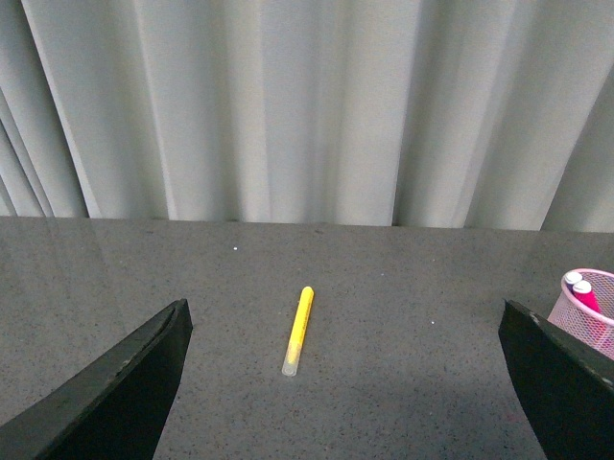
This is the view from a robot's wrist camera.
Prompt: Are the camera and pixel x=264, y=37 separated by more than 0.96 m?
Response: No

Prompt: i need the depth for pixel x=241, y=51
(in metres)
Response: 0.522

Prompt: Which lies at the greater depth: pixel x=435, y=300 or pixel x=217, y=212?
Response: pixel x=217, y=212

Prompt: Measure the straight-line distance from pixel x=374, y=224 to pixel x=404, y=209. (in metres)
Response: 0.067

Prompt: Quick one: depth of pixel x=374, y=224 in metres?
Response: 0.671

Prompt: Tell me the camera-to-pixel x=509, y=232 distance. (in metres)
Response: 0.669

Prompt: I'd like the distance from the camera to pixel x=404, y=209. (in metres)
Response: 0.691

